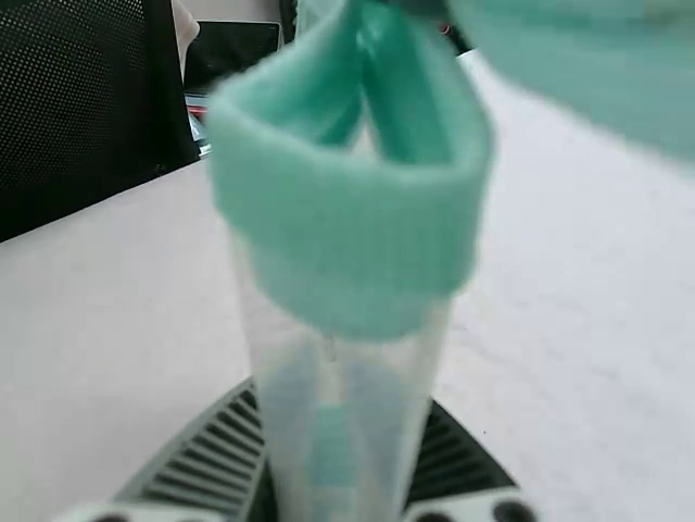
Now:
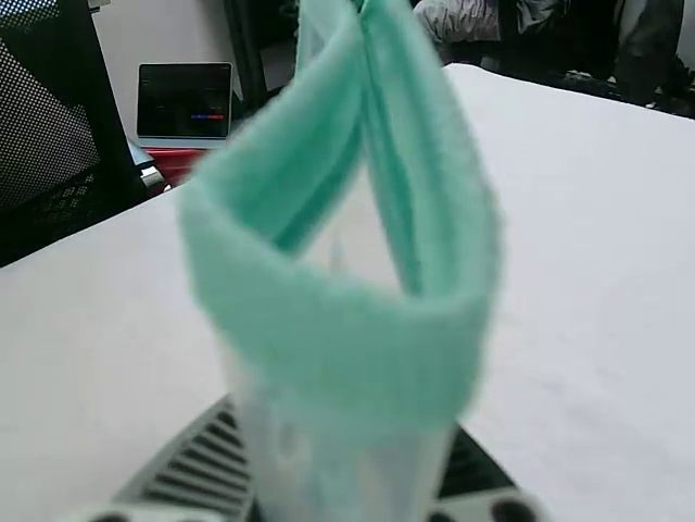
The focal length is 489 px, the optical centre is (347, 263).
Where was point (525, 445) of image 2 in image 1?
[573, 421]
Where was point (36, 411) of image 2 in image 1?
[95, 352]
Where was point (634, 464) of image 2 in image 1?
[683, 449]
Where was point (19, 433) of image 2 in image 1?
[79, 371]
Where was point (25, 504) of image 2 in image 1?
[85, 438]
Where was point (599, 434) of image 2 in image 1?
[649, 417]
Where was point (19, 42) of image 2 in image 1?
out of view
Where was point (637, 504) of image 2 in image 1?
[684, 487]
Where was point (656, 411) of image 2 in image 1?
out of view
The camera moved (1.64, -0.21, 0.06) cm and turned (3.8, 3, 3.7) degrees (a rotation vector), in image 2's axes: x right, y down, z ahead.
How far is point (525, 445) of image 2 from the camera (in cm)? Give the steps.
In image 1: (573, 421)
Lens distortion: small
Corrected for the turn = (573, 421) rotated by (-3.8, -3, -3.7) degrees = (558, 439)
Shift in x = 558 - 525 = 33 px
Pixels from centre = 558 - 347 = 211 px
Depth = (focal length * move right - pixels from centre * move ahead) / shift = (489 * 1.64 - 211 * 0.06) / 33 = (801.96 - 12.66) / 33 = 789.3 / 33 = 23.9 cm
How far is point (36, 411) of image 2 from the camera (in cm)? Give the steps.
In image 1: (95, 352)
Lens distortion: small
Corrected for the turn = (95, 352) rotated by (-3.8, -3, -3.7) degrees = (65, 407)
Shift in x = 65 - 36 = 29 px
Pixels from centre = 65 - 347 = -282 px
Depth = (focal length * move right - pixels from centre * move ahead) / shift = (489 * 1.64 - (-282) * 0.06) / 29 = (801.96 - (-16.92)) / 29 = 818.88 / 29 = 28.2 cm
